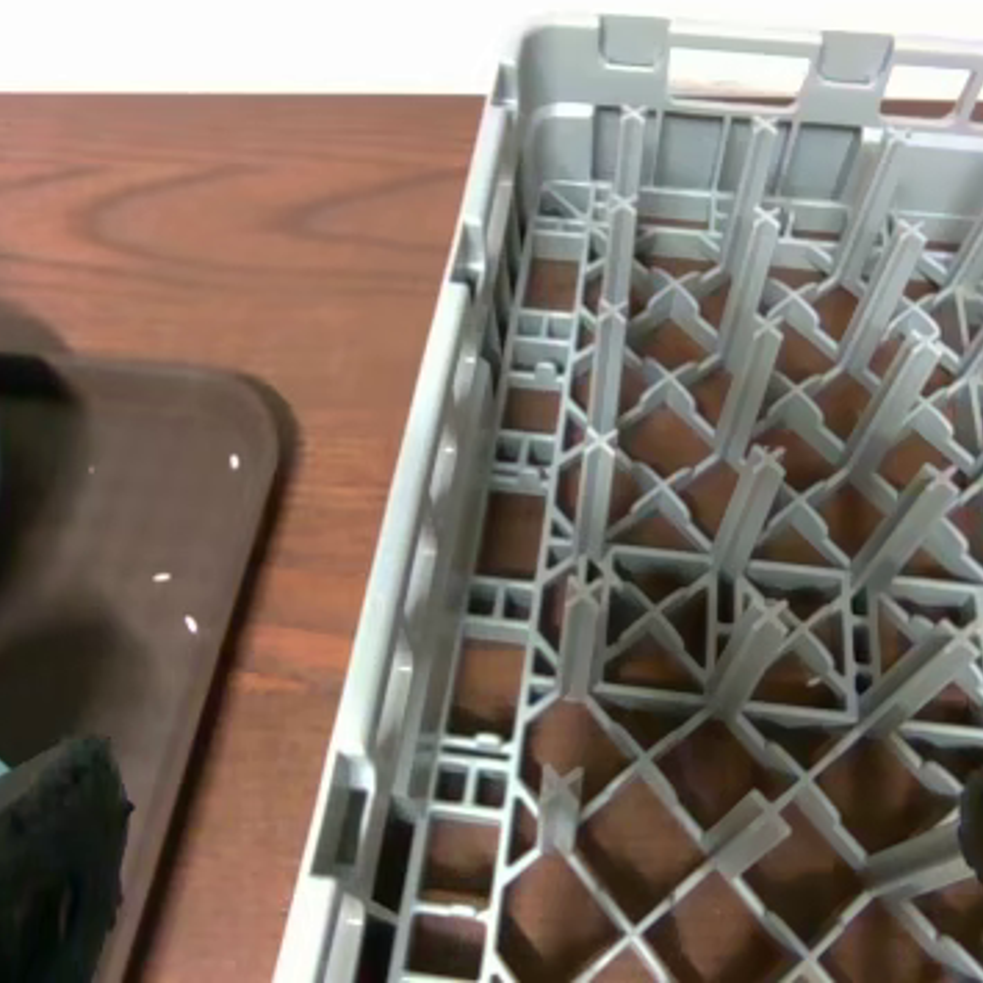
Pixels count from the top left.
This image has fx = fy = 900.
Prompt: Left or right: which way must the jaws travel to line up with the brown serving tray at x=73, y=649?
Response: Left.

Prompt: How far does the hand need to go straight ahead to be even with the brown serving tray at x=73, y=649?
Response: Still 8.3 in.

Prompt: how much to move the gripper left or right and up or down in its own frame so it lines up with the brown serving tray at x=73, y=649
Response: Go 7.0 in left and 5.1 in down.

